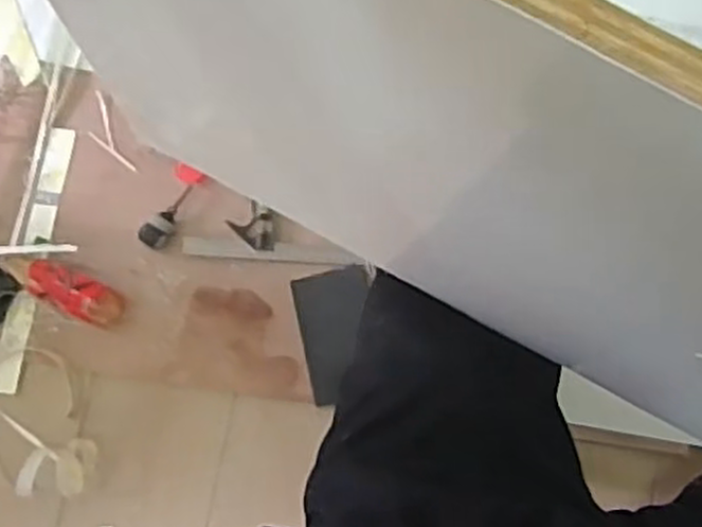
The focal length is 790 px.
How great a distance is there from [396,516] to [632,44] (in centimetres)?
36.7

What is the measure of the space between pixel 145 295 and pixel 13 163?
0.284 m

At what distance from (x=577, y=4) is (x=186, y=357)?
0.997m

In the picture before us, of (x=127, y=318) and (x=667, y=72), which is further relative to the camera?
(x=127, y=318)

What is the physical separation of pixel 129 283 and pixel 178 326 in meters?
0.092

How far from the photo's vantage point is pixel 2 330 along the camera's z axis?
122.1 centimetres

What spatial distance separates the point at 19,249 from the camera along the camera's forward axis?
1.225 meters

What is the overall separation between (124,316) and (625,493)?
0.764 meters

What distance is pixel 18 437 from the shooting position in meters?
1.195

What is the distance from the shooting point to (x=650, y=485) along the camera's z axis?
1054 millimetres

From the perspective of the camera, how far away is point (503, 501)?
1.678 feet

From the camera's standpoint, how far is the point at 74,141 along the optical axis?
1.275 m

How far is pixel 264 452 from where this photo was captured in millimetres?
1138

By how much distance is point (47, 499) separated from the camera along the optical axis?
3.886 feet

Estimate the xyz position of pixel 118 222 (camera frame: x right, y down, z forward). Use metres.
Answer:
(-0.326, -0.057, 1.237)

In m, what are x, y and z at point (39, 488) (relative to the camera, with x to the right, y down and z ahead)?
(-0.421, 0.316, 1.189)

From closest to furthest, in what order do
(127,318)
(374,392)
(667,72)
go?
(667,72)
(374,392)
(127,318)

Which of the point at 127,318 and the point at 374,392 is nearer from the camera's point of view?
the point at 374,392

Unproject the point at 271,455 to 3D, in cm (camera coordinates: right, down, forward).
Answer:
(-10.3, 26.9, 113.4)

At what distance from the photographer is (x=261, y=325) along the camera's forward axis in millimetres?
1173

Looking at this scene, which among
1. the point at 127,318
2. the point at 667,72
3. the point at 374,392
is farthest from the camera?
the point at 127,318

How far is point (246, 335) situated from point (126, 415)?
0.660 feet
